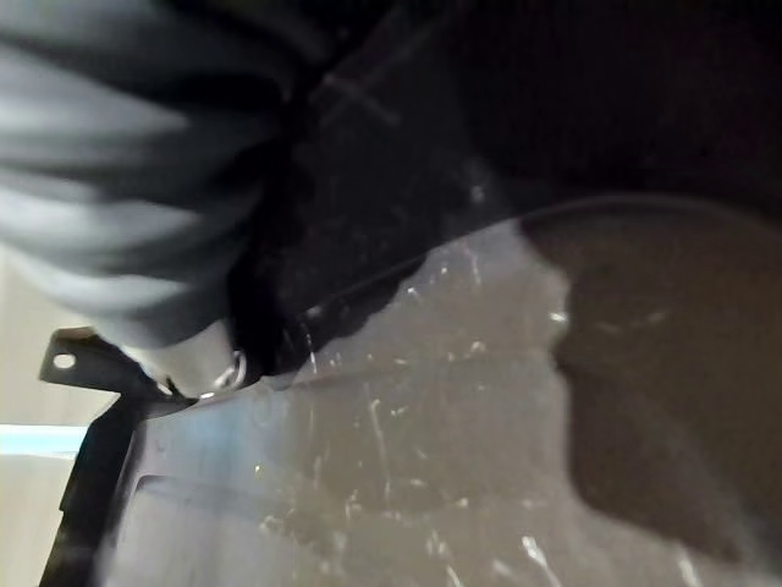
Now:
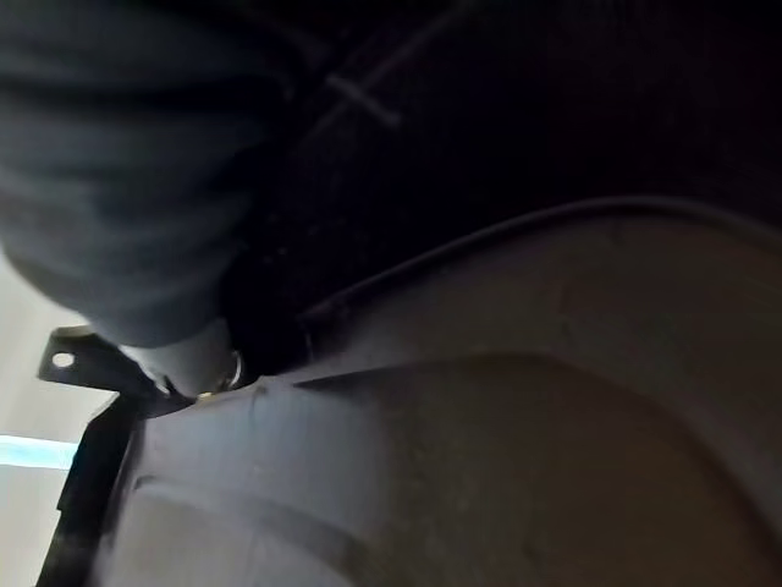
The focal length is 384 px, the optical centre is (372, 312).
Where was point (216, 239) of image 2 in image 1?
on the gripper
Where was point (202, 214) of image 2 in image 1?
on the gripper
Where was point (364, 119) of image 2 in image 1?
on the gripper
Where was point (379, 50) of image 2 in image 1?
on the gripper
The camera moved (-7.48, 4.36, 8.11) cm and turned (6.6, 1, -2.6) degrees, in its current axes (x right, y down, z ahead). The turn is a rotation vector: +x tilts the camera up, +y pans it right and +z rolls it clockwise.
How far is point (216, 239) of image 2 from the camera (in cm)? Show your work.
Match in image 1: it moves with the camera, so can't triangulate
Depth ~ 6.7 cm
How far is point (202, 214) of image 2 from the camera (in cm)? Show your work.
Match in image 1: it moves with the camera, so can't triangulate
Depth ~ 6.3 cm
